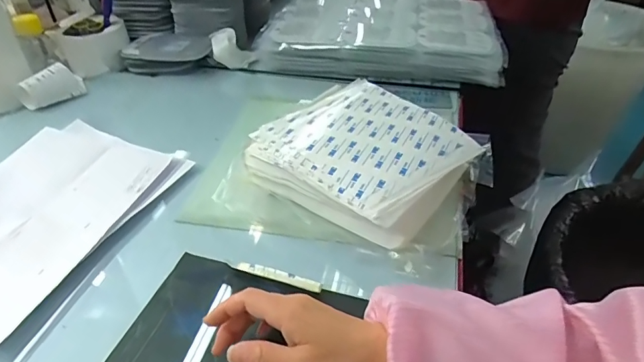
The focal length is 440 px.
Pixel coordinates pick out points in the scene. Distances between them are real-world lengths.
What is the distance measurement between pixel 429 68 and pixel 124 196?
0.515m

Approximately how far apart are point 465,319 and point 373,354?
7.9 cm

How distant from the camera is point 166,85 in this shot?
821mm

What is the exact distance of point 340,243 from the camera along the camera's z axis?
18.39 inches

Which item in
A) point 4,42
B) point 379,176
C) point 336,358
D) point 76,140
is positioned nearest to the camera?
point 336,358

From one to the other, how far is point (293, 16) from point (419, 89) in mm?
316

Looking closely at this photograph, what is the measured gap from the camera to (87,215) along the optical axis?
512mm

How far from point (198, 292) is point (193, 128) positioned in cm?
50.6

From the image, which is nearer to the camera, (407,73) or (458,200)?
(458,200)

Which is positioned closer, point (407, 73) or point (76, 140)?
point (76, 140)

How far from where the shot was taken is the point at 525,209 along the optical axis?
1.139 meters

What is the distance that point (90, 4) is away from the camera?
903 mm

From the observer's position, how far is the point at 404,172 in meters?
0.474

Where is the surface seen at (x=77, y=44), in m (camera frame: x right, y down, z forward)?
(-0.423, -0.235, 0.760)

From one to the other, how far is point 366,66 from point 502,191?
68.2 cm

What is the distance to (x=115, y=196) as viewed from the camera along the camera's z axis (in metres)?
0.536

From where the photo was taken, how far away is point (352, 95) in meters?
0.600

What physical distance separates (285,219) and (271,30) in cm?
47.1

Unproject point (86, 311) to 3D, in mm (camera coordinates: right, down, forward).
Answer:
(-232, 128, 432)

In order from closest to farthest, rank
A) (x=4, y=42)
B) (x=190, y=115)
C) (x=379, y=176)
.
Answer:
(x=379, y=176), (x=4, y=42), (x=190, y=115)

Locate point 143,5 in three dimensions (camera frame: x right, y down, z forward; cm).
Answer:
(-34.9, -34.2, 85.9)

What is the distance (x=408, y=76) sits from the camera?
2.486 ft

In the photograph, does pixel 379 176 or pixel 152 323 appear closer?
pixel 152 323
